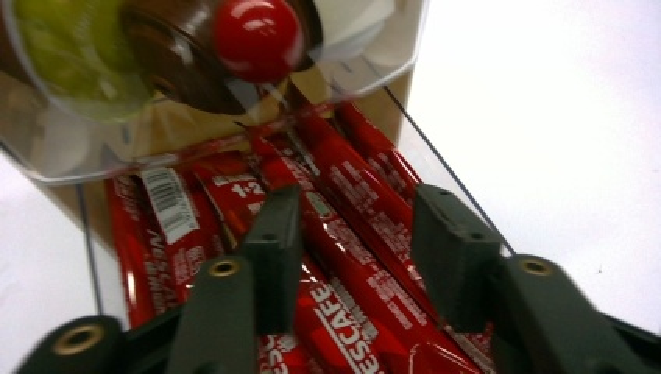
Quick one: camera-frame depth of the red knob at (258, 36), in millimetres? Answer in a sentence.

The z-distance from the camera to the red knob at (258, 36) is 63 millimeters.

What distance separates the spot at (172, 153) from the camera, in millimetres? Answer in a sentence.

Relative to the camera, the spot at (172, 153) sits at a depth of 101 millimeters.

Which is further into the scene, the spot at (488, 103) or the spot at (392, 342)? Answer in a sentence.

Of the spot at (488, 103) and the spot at (392, 342), the more distant from the viewpoint is the spot at (488, 103).

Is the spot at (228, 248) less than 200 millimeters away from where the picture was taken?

Yes

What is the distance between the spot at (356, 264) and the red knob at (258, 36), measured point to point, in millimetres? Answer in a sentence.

The real-world distance between the spot at (356, 264) and the red knob at (258, 36) is approximately 77 millimeters.

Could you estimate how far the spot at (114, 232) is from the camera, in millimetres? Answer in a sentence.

The camera sees the spot at (114, 232) at a depth of 113 millimeters.

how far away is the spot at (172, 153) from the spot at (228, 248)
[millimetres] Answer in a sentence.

The Euclidean distance from the spot at (228, 248) to the spot at (172, 153) measures 40 millimeters.

